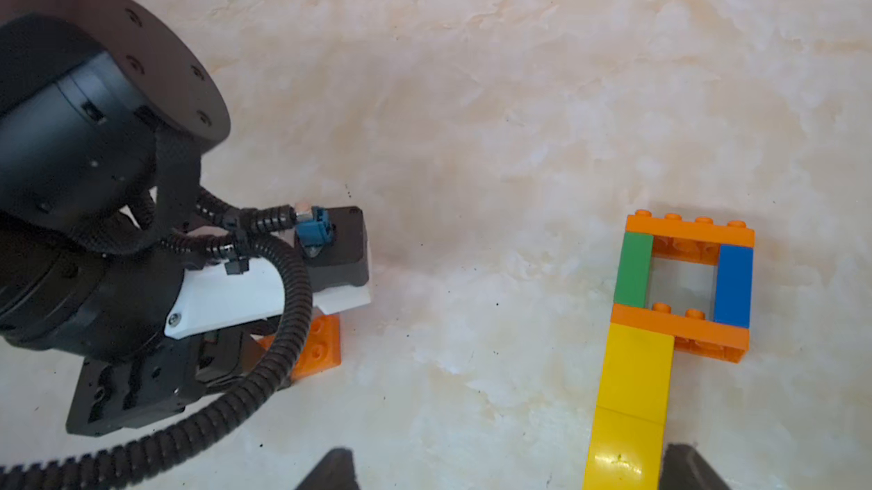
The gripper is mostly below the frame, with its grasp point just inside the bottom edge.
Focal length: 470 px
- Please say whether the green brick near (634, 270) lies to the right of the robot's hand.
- yes
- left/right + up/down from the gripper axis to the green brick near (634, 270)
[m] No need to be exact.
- right 0.07 m, down 0.05 m
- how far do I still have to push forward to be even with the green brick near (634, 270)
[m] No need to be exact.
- ~0.15 m
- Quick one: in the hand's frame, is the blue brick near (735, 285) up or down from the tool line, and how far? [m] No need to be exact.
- down 0.05 m
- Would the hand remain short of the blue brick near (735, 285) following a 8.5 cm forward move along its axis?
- yes
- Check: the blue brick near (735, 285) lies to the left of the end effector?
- no
